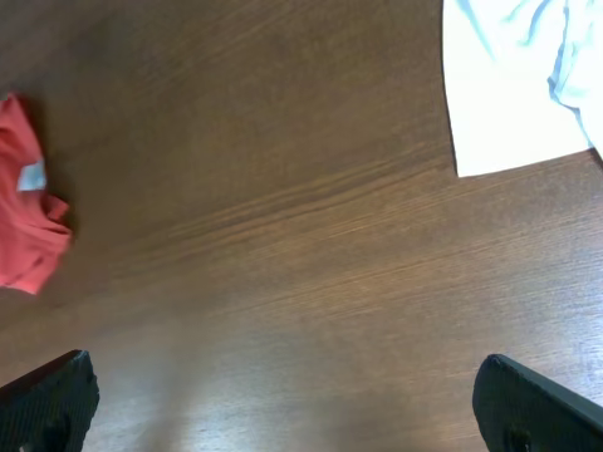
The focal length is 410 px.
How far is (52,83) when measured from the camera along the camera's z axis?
45.4 centimetres

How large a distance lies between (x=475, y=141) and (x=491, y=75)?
0.052 metres

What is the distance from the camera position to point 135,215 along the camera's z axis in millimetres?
446

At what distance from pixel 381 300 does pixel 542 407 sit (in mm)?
312

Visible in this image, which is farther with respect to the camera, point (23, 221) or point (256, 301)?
point (23, 221)

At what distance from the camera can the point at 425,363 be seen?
1.240 ft

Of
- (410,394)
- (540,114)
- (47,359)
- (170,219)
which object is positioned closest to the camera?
(540,114)

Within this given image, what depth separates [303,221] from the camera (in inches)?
15.42

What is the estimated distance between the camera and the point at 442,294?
0.365 meters

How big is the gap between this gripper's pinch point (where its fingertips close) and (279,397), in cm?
36.2

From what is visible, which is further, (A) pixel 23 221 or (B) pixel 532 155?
(A) pixel 23 221

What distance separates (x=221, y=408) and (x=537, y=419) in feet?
1.413

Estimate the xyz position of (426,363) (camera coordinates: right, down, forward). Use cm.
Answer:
(11.4, 12.6, 37.8)

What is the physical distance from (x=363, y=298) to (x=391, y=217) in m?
0.080

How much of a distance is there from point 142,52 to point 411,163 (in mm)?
296

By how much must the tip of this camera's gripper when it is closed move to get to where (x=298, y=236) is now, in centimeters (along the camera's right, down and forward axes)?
(0.1, -2.4, 30.1)

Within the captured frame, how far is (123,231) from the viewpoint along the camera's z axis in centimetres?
45.3

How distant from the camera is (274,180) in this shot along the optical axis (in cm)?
39.4

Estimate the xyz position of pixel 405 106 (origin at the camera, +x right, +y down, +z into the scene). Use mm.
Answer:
(88, -103, 352)

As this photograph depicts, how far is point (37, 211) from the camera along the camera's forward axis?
0.446 meters

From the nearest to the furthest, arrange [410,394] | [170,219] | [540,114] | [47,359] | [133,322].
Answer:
1. [540,114]
2. [410,394]
3. [170,219]
4. [133,322]
5. [47,359]

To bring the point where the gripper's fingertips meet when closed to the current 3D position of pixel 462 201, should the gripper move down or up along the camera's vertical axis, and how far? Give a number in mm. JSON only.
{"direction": "up", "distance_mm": 55}

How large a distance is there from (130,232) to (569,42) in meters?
0.442

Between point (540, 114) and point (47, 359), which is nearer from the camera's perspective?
point (540, 114)

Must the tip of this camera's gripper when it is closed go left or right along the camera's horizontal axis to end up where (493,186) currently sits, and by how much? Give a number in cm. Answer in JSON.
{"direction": "right", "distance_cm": 16.2}

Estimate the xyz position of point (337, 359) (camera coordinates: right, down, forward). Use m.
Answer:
(0.035, 0.131, 0.402)

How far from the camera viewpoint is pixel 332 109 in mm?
369
